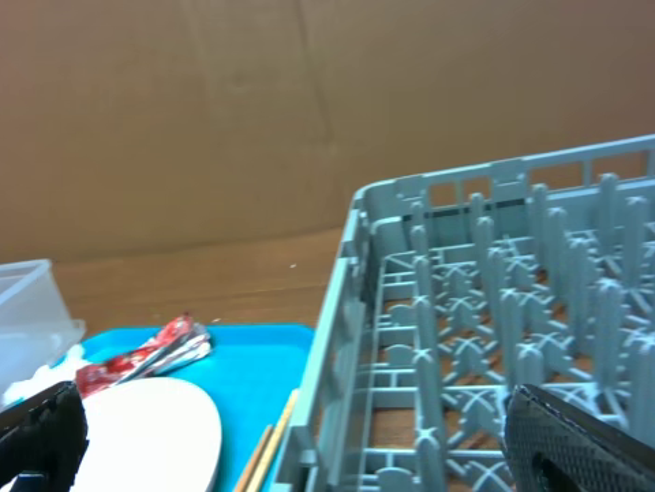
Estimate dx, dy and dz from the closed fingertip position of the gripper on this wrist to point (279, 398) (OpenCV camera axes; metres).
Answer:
(-0.033, 0.090, 0.266)

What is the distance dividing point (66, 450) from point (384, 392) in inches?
10.52

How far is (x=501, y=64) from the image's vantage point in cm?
51.8

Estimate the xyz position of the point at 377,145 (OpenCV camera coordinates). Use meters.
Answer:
(0.064, -0.132, 0.588)

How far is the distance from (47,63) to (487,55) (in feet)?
1.980

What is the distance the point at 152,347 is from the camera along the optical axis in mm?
430

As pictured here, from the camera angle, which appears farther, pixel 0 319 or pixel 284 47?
pixel 284 47

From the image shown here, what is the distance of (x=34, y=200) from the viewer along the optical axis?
74.7 centimetres

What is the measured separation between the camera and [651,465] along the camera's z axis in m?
0.064

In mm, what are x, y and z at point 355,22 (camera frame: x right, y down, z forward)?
(32, -262, 522)

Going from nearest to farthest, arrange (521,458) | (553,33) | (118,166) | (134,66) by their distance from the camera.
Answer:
(521,458) < (553,33) < (134,66) < (118,166)

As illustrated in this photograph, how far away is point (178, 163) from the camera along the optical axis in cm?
65.3

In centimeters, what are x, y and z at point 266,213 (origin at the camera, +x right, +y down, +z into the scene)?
(-9.3, -4.8, 66.6)

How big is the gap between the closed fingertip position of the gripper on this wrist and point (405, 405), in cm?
25.3

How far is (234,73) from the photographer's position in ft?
1.882

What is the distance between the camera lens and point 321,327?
0.268 meters

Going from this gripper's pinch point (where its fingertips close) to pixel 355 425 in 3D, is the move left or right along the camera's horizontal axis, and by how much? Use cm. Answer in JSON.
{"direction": "right", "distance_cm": 2.4}

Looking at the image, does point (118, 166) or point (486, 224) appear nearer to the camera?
point (486, 224)

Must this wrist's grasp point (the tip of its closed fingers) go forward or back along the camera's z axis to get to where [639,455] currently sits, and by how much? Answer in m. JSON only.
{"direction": "back", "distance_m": 0.028}

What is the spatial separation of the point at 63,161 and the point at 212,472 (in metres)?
0.617

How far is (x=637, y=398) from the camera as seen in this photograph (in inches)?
8.90

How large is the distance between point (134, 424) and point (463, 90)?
49.7cm

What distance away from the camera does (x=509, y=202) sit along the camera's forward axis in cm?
45.7

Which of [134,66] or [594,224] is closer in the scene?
[594,224]

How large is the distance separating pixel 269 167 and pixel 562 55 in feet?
1.237

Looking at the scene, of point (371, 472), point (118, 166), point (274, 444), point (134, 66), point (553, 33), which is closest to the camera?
point (371, 472)

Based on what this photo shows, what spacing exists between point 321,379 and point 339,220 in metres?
0.430
